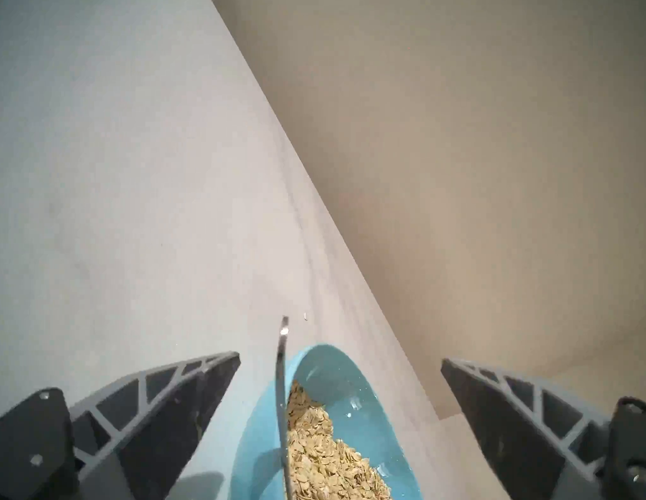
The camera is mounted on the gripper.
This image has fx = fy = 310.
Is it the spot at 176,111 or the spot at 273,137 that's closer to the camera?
the spot at 176,111
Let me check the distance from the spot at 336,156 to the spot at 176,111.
0.644 m
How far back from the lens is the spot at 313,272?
0.450 m
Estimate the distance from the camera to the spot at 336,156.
0.889 m
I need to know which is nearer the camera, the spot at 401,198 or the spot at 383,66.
the spot at 383,66
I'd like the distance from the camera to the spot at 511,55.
0.741 m
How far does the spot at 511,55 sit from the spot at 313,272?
0.819 m
